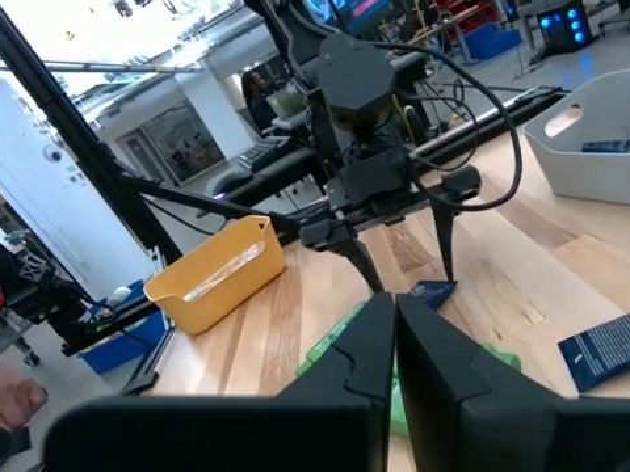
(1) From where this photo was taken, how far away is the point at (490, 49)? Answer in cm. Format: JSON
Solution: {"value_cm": 442.8}
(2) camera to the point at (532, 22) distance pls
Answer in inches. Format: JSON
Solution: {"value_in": 156.5}
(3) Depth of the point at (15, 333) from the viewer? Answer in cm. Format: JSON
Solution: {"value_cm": 381.9}
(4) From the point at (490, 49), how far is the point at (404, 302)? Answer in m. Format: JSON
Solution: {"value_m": 5.143}
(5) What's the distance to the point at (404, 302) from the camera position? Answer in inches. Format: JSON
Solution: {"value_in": 3.8}
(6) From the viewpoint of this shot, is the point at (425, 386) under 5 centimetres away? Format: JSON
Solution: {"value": false}
